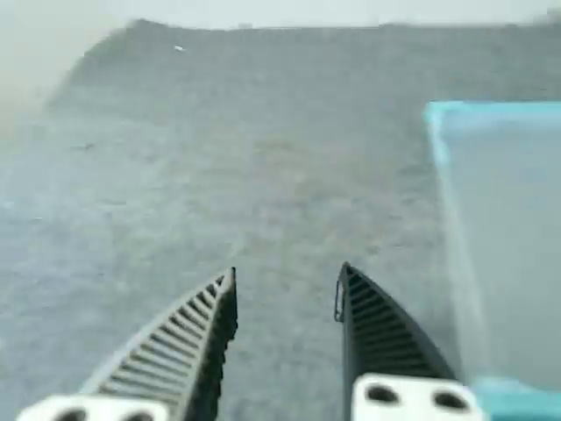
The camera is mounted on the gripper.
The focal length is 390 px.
Operator: Give the depth of the spot at pixel x=316, y=146 relative to the camera. Roughly is fine. Spell it out.
Robot: thirty-three centimetres
Operator: Please compute the straight-line distance between the spot at pixel x=95, y=125 and the spot at pixel x=36, y=311. Roughly is fine. Spell it out.
Robot: twenty-one centimetres
Operator: how far away is the spot at pixel x=316, y=146 from the spot at pixel x=462, y=50
Roughly is fine. Spell it out.
Robot: eighteen centimetres
